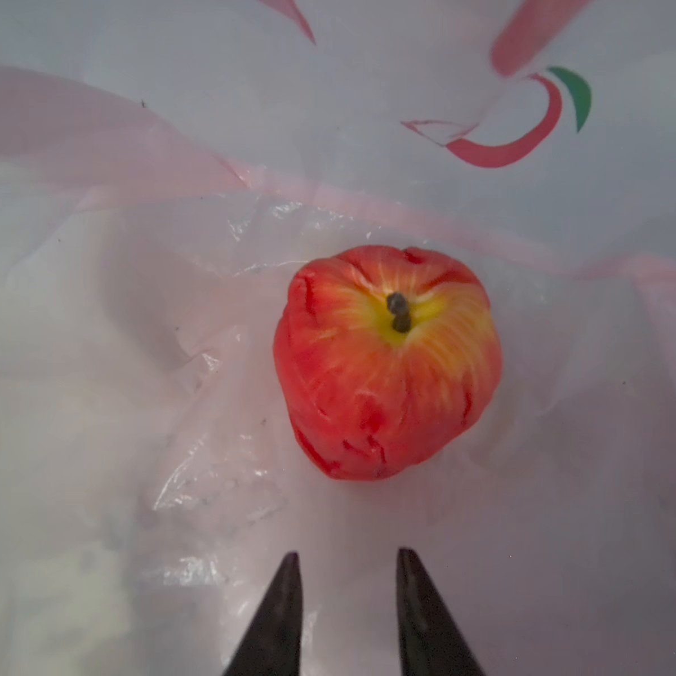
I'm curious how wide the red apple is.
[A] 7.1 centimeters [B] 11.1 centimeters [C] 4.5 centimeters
A
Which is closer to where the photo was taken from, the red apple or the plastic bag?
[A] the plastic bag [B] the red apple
B
